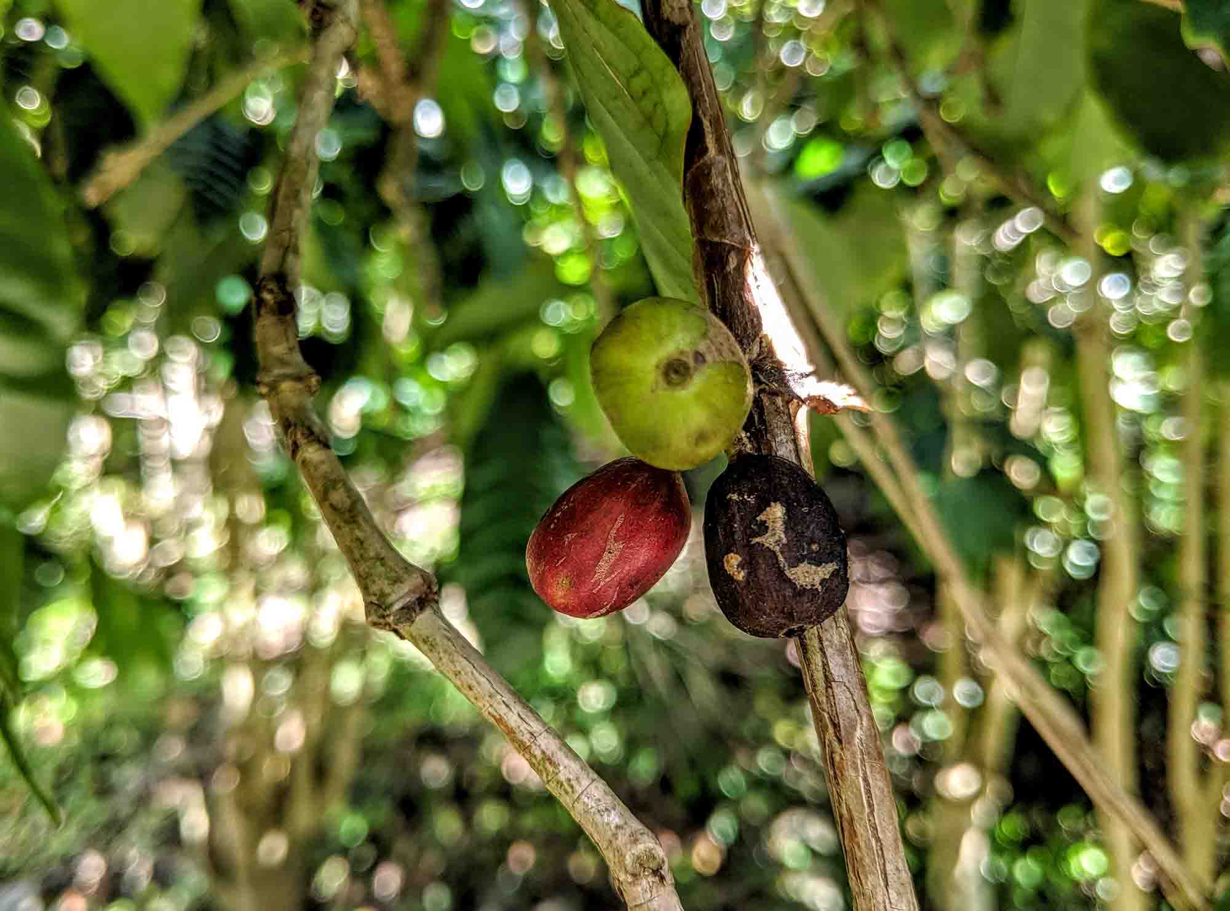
gripper aperture needed for the black dried coffee cherry seen at column 773, row 548? Answer in inches. Number only.
0.4

How wide should I open the fingers to get around the green coffee cherry seen at column 670, row 382? Answer in inches. Number only.
0.6

If I'm looking through this camera, how far away is the thin twig seen at column 172, row 131? Answer in inches. Number only.
6.0

What is the true 3D distance from the green coffee cherry seen at column 670, row 382 to the pale lichen patch on fruit seen at column 778, row 541? Answer in inches. Number only.
0.6

